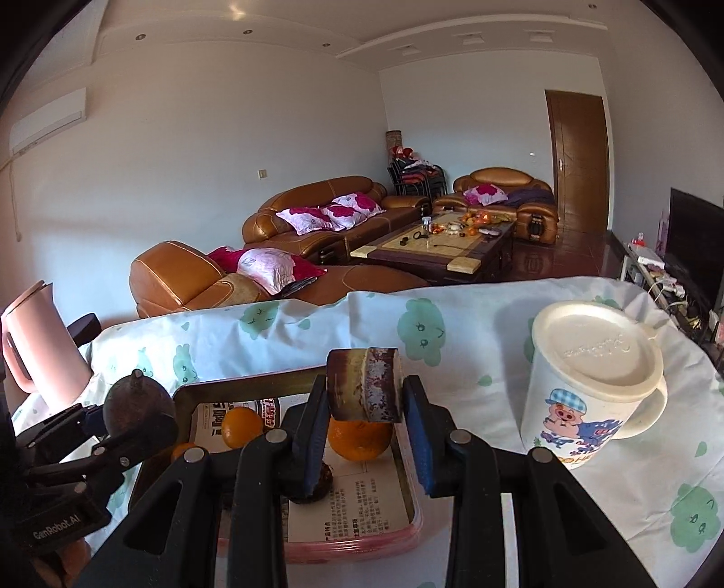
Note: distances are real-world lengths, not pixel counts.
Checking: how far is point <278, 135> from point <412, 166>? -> 6.4 feet
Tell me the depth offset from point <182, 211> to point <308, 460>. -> -6.1 feet
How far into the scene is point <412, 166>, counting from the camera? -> 11.7 feet
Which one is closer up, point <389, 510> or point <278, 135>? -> point <389, 510>
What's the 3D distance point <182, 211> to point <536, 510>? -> 8.8 feet
